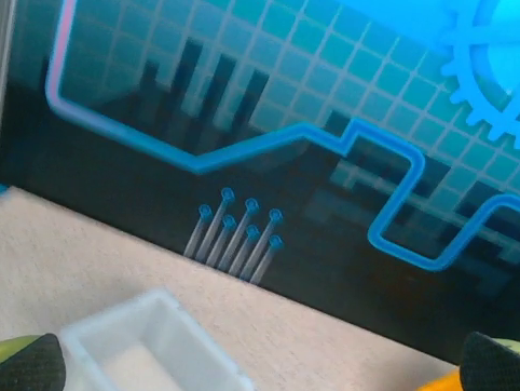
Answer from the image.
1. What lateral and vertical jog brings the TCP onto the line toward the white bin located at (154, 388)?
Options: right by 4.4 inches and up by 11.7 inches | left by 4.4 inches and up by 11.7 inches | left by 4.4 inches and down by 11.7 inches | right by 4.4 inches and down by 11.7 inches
left by 4.4 inches and down by 11.7 inches
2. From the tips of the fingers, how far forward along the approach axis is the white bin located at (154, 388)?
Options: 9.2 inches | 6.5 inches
9.2 inches
